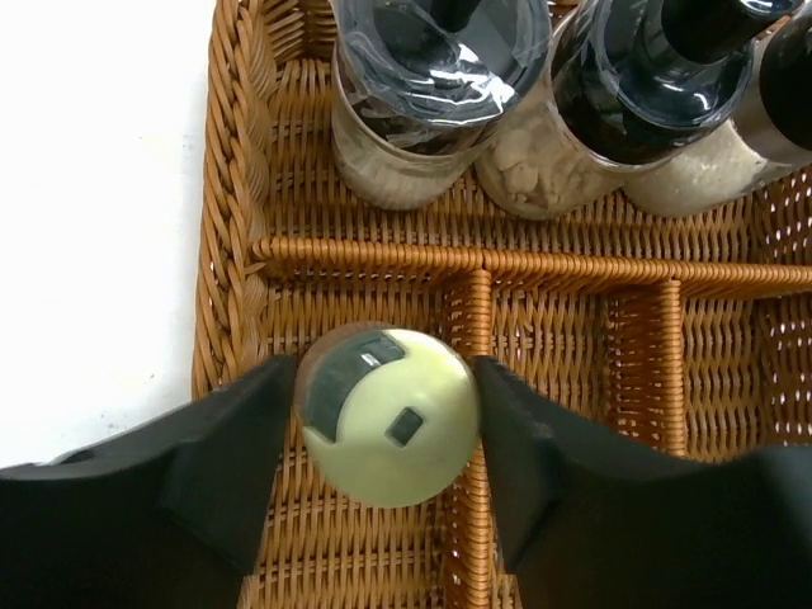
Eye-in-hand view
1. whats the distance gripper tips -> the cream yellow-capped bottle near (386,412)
roughly 2.6 centimeters
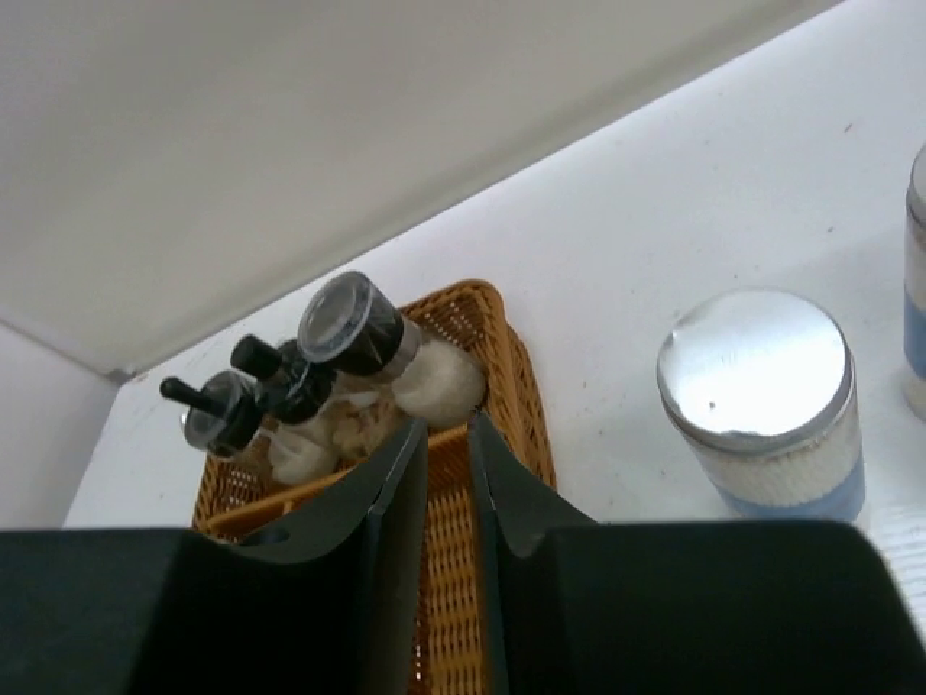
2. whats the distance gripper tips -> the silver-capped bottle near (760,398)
roughly 9.9 centimeters
